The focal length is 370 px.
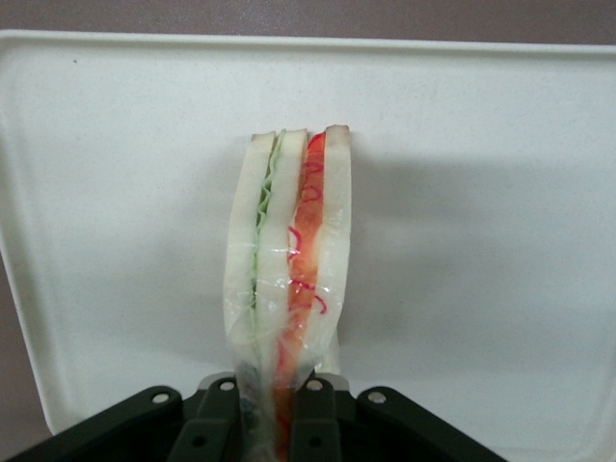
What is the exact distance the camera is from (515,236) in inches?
8.16

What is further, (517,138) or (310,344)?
(517,138)

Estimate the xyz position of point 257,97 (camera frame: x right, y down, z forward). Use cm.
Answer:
(-2.5, -6.7, 19.0)

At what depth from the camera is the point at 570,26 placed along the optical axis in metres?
0.175

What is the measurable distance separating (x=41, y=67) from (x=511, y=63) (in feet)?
0.762

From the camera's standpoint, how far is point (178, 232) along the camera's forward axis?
214mm

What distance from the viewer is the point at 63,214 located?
213 millimetres

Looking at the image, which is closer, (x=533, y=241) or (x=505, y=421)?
(x=533, y=241)

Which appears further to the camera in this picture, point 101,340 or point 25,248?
point 101,340

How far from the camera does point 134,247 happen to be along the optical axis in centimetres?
21.8

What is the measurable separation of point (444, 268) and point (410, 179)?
57 mm

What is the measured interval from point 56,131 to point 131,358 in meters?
0.144

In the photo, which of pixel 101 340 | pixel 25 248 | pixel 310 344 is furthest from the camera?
pixel 101 340

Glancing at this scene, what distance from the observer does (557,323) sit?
0.732 feet

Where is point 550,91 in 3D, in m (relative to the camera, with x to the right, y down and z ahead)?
(0.120, -0.069, 0.183)

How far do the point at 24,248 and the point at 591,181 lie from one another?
319mm

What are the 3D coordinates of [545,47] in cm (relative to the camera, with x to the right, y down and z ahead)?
(11.2, -8.7, 17.6)

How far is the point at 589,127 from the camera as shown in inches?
7.39

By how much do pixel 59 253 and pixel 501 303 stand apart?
265 millimetres

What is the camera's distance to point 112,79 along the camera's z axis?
19.0 centimetres

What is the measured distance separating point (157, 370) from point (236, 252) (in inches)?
5.99

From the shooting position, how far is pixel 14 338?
0.244m

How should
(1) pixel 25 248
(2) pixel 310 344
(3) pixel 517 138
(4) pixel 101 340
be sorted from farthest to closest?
1. (4) pixel 101 340
2. (1) pixel 25 248
3. (3) pixel 517 138
4. (2) pixel 310 344
